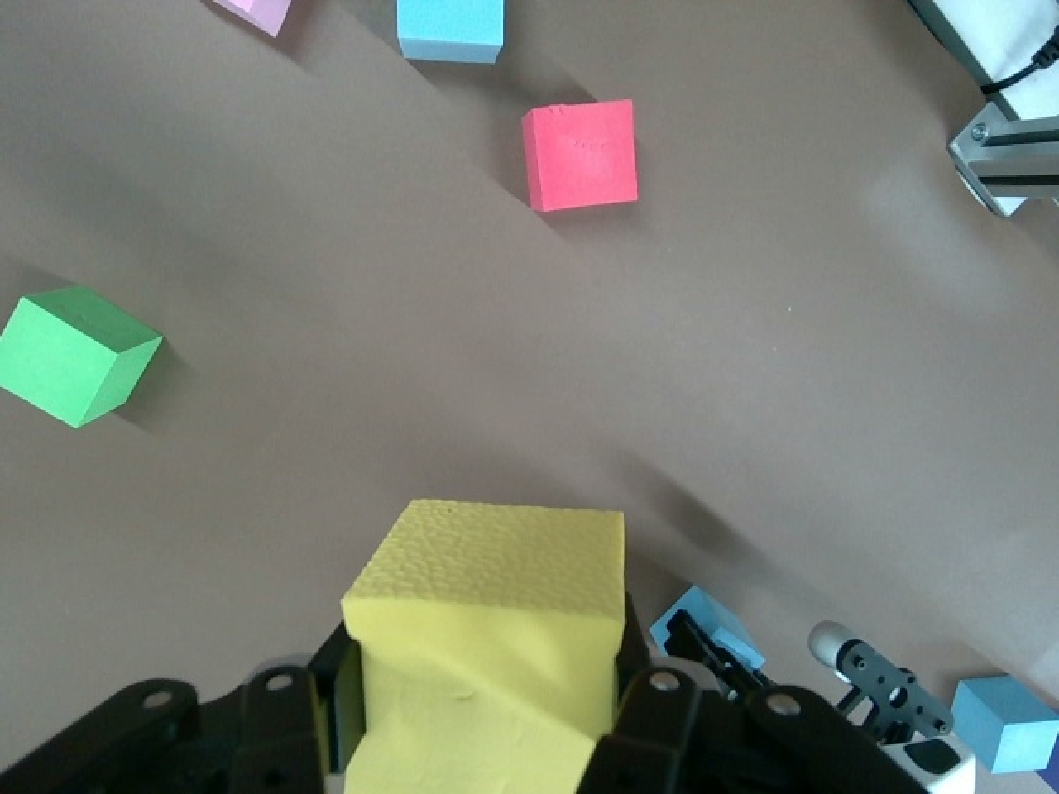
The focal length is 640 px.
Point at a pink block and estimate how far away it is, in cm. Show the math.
Pixel: (579, 144)
Endpoints: (577, 105), (584, 206)
Span in the image = √((584 - 577)² + (206 - 105)²) = 101 px
True span ≈ 5.9 cm
Depth = focal length · true span / span in the image = 640 · 5.9 / 101 = 37.4 cm
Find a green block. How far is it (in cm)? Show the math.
Pixel: (75, 354)
Endpoints: (39, 407), (103, 299)
Span in the image = √((103 - 39)² + (407 - 299)²) = 126 px
True span ≈ 8.3 cm
Depth = focal length · true span / span in the image = 640 · 8.3 / 126 = 42.2 cm
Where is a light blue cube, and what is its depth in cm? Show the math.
Pixel: (460, 32)
Endpoints: (397, 31), (503, 31)
Span in the image = 503 - 397 = 106 px
True span ≈ 6.0 cm
Depth = focal length · true span / span in the image = 640 · 6.0 / 106 = 36.2 cm
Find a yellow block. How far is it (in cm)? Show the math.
Pixel: (483, 611)
Endpoints: (363, 646), (618, 646)
Span in the image = 618 - 363 = 255 px
True span ≈ 5.2 cm
Depth = focal length · true span / span in the image = 640 · 5.2 / 255 = 13.1 cm
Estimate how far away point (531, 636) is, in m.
0.126
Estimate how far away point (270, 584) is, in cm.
52.5
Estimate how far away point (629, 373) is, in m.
0.504
